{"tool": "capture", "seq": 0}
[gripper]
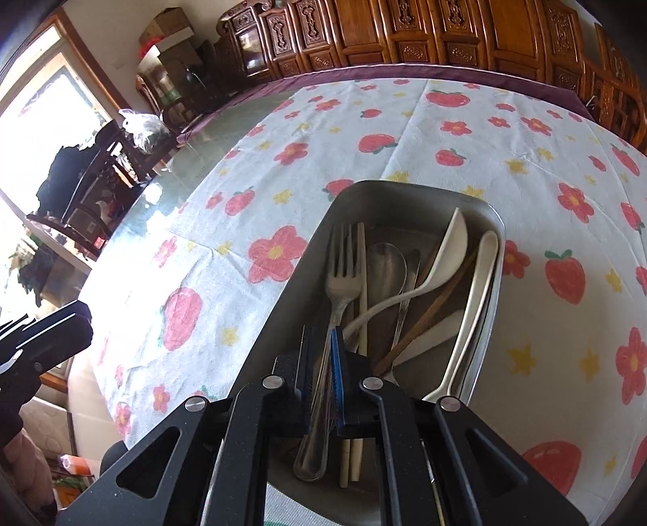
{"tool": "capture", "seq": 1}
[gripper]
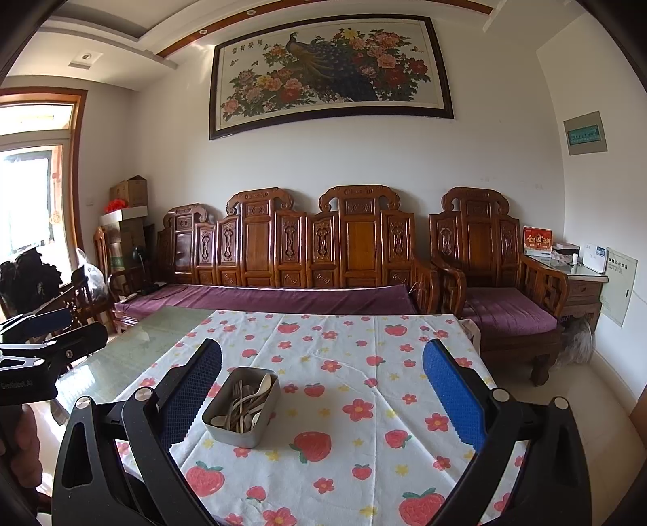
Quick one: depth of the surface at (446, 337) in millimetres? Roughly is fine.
Around 738 mm
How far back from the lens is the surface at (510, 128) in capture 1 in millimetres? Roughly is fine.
Around 1189 mm
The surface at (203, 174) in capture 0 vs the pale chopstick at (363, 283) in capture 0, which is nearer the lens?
The pale chopstick at (363, 283) in capture 0
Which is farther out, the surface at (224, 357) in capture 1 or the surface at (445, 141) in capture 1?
The surface at (445, 141) in capture 1
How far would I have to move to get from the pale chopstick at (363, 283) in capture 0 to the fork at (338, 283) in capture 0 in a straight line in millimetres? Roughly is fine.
Around 18 mm
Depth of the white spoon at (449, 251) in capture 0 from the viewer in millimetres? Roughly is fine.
Around 152 mm
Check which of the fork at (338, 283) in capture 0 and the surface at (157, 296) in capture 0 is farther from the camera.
The surface at (157, 296) in capture 0
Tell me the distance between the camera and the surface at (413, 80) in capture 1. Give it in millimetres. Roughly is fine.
Around 1241 mm
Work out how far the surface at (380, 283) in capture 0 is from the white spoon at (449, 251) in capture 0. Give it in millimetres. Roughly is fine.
Around 54 mm
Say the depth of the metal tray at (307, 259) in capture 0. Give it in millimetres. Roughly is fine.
Around 165 mm
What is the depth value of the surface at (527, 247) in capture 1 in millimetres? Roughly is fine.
Around 1299 mm
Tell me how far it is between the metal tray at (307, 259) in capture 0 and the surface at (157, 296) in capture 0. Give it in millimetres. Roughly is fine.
Around 253 mm
